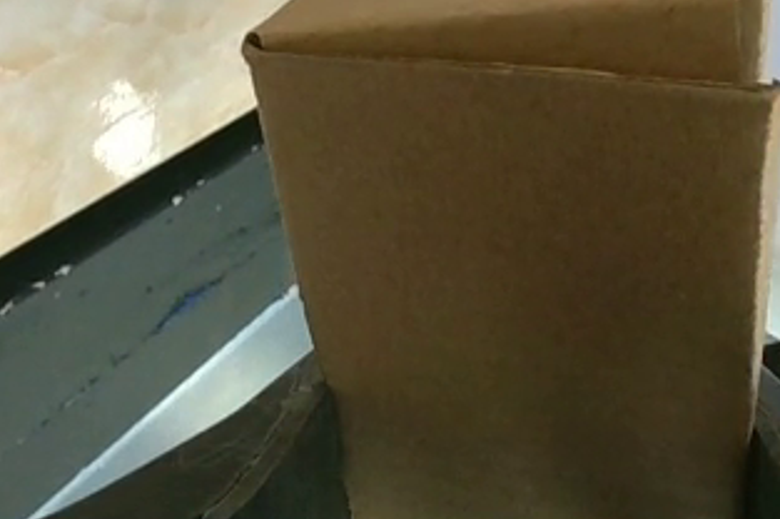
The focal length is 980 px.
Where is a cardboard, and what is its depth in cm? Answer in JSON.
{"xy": [522, 108], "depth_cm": 9.0}
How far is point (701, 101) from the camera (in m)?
0.086
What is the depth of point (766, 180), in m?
0.090
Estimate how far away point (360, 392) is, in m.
0.117
